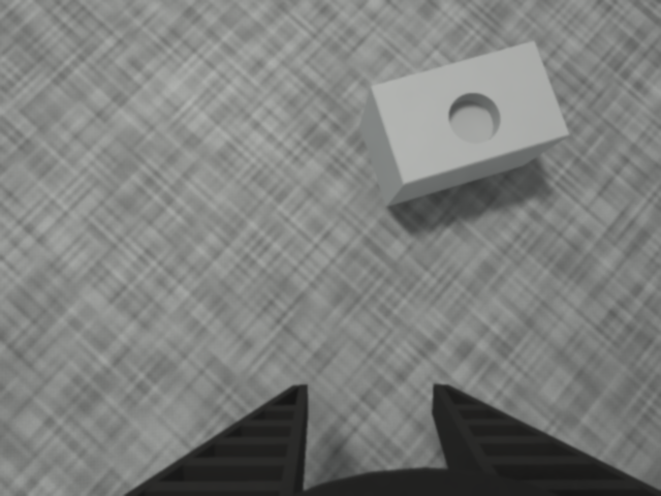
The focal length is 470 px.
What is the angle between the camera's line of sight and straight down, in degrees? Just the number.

7

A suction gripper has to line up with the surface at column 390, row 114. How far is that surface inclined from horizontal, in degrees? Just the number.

0

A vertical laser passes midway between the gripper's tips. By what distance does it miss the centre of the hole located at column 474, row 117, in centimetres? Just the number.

9.8

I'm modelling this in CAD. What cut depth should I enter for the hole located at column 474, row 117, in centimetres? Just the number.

0.7

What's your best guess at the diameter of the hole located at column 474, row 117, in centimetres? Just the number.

1.8

